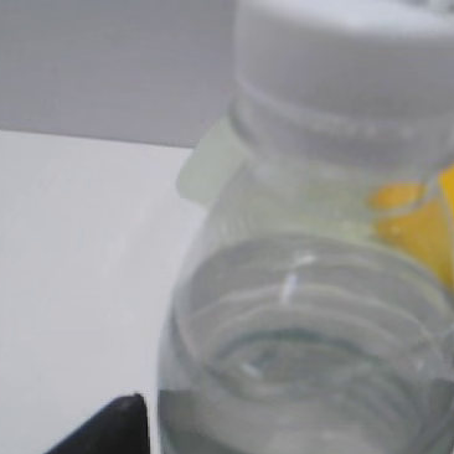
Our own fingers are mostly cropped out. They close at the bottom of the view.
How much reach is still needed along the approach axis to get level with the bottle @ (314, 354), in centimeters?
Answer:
Approximately 12.2 cm.
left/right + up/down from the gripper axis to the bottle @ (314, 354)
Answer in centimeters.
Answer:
0.3 cm right, 4.7 cm down.
